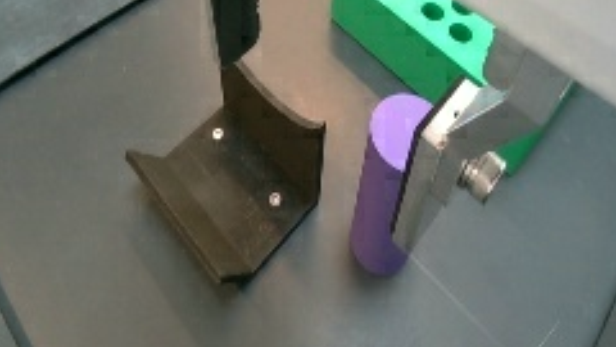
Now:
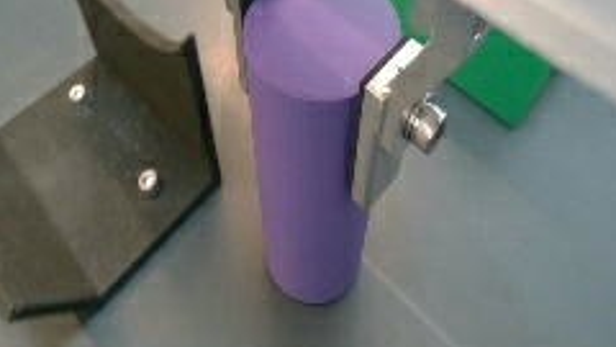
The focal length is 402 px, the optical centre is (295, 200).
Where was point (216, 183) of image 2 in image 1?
[316, 203]
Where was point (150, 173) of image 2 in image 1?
[276, 194]
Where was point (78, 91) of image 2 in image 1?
[218, 132]
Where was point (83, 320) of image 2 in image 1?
[240, 287]
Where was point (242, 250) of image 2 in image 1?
[336, 248]
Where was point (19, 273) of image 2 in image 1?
[216, 255]
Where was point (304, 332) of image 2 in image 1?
[377, 300]
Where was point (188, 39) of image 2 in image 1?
[322, 124]
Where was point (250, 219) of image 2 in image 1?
[339, 228]
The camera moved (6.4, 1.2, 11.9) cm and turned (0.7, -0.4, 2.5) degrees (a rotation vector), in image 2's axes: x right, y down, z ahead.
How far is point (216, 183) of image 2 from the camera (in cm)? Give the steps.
In image 1: (316, 203)
Lens distortion: small
With the camera's turn undone = (316, 203) rotated by (-0.7, 0.4, -2.5) degrees = (319, 207)
Parallax in x = 319 - 216 = 103 px
Pixels from centre = 319 - 295 = 24 px
Depth = (focal length * move right - pixels from centre * move ahead) / parallax = (402 * 6.4 - 24 * 11.9) / 103 = (2572.8 - 285.6) / 103 = 2287.2 / 103 = 22.2 cm
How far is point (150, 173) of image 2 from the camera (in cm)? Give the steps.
In image 1: (276, 194)
Lens distortion: small, but non-square pixels can throw off triangulation
Depth by eye ~ 21.3 cm
